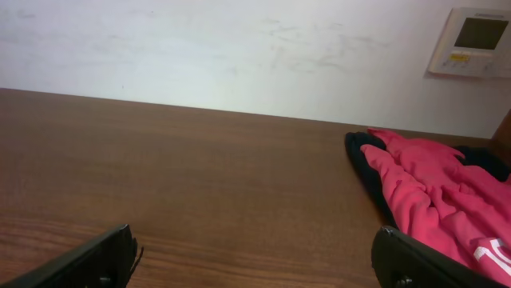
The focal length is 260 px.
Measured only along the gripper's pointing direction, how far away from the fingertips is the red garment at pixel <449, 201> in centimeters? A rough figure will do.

21 centimeters

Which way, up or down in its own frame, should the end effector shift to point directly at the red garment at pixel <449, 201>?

down

